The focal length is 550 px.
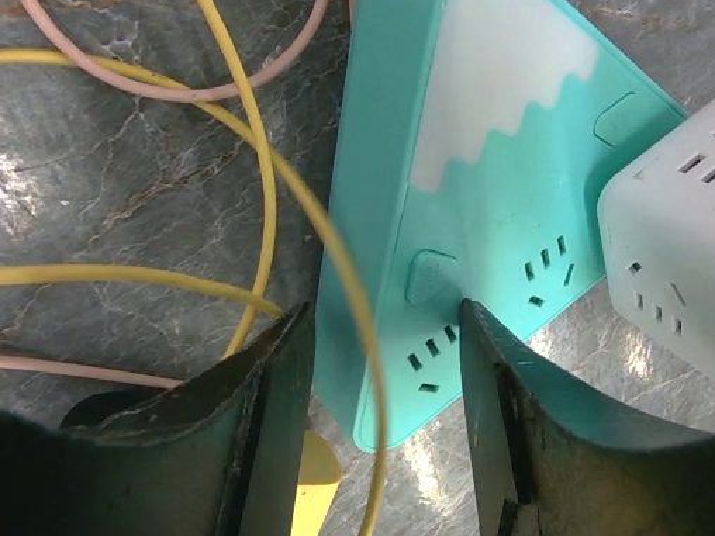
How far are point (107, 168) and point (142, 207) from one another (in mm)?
13

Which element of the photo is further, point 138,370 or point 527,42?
point 138,370

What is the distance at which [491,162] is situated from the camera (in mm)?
127

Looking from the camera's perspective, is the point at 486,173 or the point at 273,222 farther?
the point at 273,222

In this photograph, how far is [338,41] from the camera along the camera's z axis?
0.15 m

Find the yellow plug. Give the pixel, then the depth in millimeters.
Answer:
[306, 505], 169 millimeters

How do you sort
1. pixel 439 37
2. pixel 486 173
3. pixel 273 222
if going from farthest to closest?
pixel 273 222 → pixel 486 173 → pixel 439 37

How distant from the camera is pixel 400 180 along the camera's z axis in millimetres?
119

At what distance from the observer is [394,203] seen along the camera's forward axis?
12.2 cm

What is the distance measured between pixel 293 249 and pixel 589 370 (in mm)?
151

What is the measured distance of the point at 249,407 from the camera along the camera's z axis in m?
0.09

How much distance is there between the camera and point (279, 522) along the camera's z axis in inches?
4.26

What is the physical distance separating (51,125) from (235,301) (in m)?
0.07

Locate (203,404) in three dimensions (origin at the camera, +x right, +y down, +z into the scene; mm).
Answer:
(-23, 20, 84)

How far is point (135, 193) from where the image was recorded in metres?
0.14

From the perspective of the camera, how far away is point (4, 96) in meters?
0.12

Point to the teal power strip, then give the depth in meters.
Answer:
[482,118], 0.119 meters

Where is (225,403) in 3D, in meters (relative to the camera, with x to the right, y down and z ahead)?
(-0.019, 0.020, 0.083)
